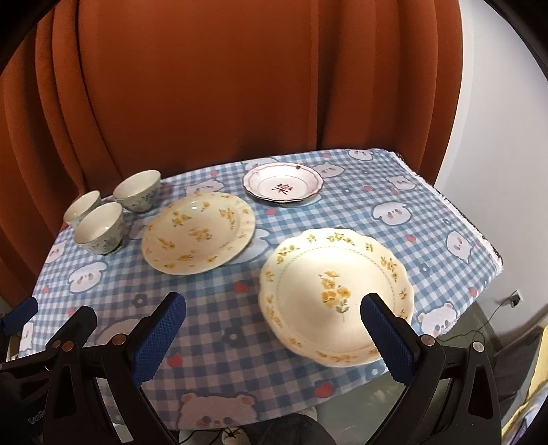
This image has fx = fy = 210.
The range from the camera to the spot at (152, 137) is 45 centimeters.
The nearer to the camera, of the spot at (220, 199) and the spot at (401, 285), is the spot at (401, 285).
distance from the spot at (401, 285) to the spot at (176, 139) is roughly 60 centimeters
